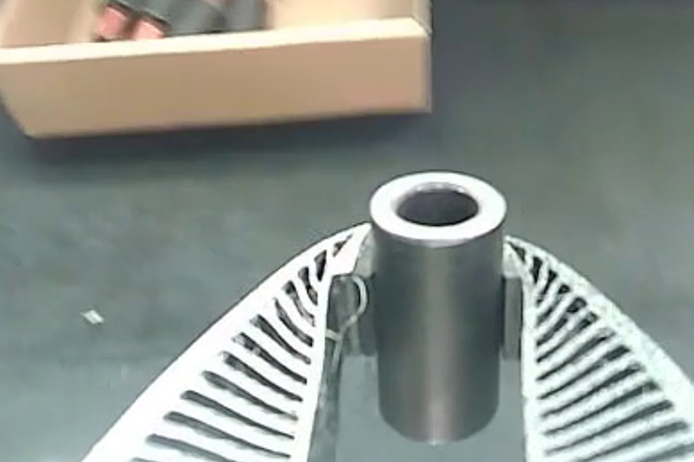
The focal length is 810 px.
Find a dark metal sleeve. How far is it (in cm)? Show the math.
Location: (446, 391)
Opposite edges: (437, 173), (437, 441)
Apparent size = 441 - 173 = 268 px
Real size ≈ 4.2 cm
Depth = focal length × real size / apparent size = 810 × 4.2 / 268 = 12.7 cm
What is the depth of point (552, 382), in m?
0.097
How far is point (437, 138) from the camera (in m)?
0.322
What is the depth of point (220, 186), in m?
0.304
